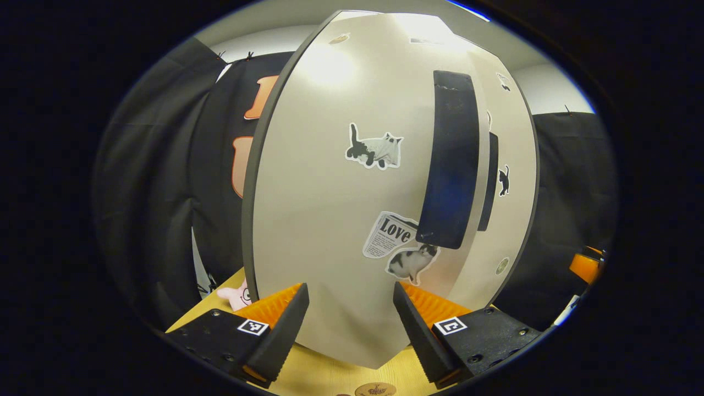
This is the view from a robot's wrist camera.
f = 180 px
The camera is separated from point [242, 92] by 0.58 meters.
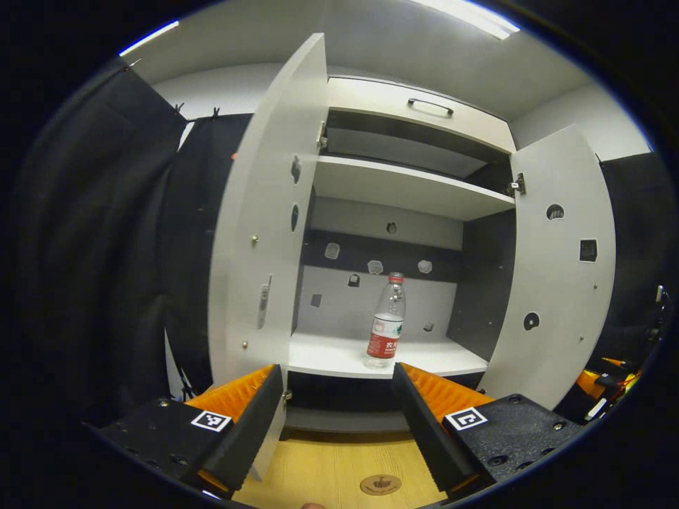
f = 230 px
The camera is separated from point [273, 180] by 0.19 meters.
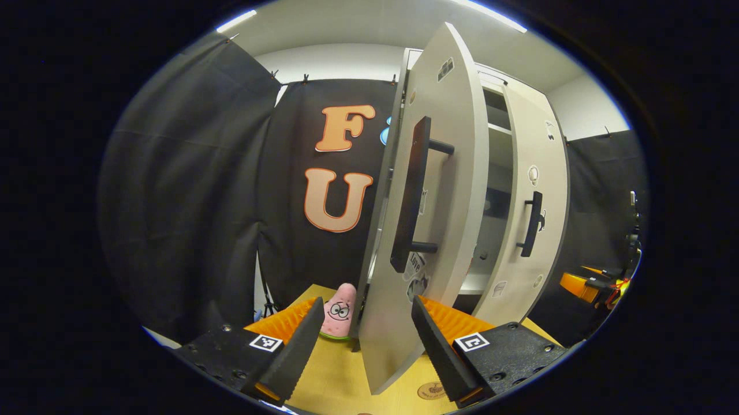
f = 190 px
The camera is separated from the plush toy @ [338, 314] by 0.45 meters.
